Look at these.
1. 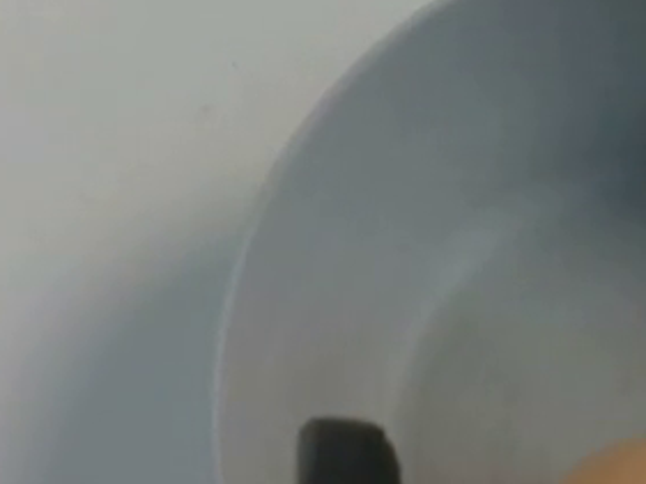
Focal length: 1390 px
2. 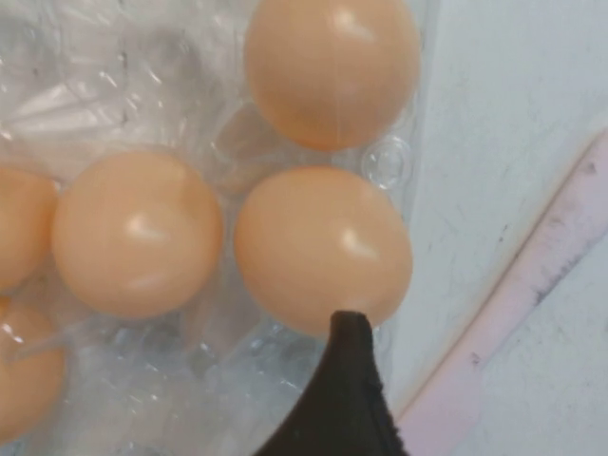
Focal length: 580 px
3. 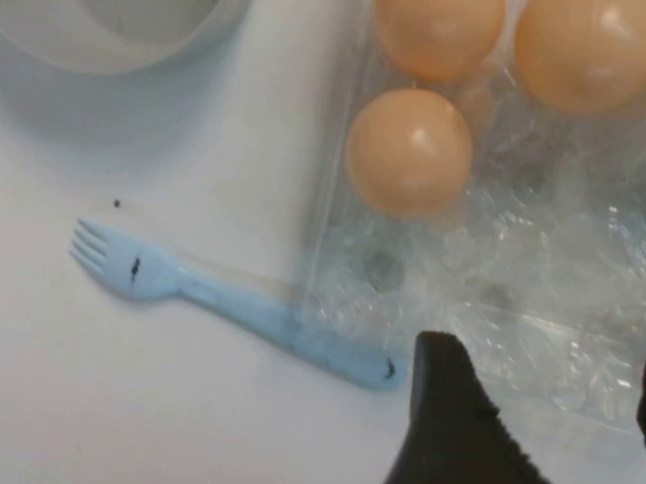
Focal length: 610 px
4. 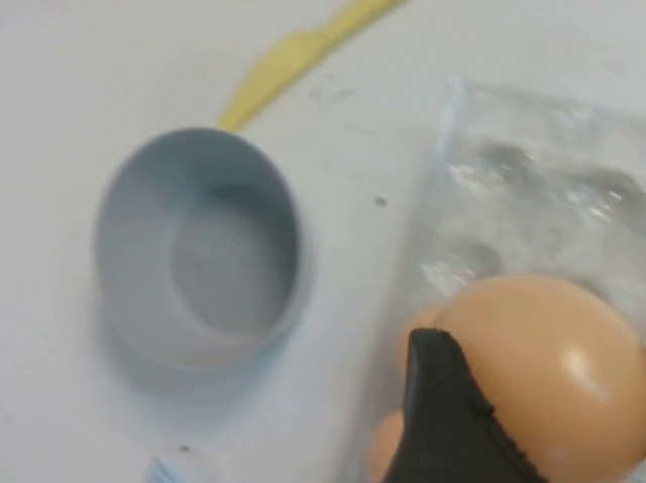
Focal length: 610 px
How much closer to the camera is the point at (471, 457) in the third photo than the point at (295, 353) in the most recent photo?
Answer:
10.2 inches
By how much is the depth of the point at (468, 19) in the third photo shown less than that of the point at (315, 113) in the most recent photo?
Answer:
5.8 inches
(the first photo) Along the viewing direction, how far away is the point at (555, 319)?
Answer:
8.3 inches
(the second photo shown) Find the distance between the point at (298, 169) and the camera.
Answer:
6.0 inches
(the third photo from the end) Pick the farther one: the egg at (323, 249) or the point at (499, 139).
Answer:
the point at (499, 139)
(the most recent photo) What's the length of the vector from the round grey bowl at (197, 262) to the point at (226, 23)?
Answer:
5.7 inches
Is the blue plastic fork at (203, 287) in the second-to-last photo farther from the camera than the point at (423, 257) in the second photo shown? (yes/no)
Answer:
yes
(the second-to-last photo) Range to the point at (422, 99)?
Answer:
7.9 inches
